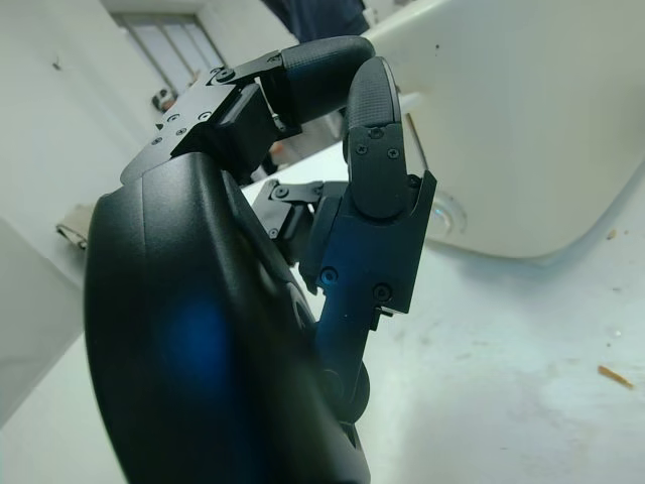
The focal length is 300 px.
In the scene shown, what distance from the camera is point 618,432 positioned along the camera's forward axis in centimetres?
11.0

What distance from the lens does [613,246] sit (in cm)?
16.9

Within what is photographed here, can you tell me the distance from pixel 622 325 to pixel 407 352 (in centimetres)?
10.5

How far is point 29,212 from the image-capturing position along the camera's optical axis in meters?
1.276

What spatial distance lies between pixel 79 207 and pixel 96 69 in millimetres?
960

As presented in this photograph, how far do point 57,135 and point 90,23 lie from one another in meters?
0.884

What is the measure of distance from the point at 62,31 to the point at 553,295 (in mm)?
2449

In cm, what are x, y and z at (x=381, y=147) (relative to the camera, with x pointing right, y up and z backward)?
(1.8, 2.3, -7.9)

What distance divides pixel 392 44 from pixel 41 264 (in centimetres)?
161.8

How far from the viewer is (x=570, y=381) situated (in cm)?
13.3

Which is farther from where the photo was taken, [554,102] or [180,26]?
[180,26]

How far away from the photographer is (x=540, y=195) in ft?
0.508

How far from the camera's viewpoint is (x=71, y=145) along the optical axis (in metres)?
1.516

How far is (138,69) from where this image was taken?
2067 millimetres

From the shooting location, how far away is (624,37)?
0.150m

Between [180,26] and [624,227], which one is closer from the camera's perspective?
[624,227]

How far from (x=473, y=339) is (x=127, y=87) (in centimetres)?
243.5

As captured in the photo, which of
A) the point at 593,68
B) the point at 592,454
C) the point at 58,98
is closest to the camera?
the point at 592,454

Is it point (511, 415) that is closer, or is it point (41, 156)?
point (511, 415)

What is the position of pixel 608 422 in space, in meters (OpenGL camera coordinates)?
(0.117, -0.075, -0.114)

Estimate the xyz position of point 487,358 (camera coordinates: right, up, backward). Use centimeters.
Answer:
(9.2, -6.6, -15.9)

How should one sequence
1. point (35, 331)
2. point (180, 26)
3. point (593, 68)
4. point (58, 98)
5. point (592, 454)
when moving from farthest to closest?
point (180, 26), point (58, 98), point (35, 331), point (593, 68), point (592, 454)

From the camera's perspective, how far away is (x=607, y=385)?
124 millimetres
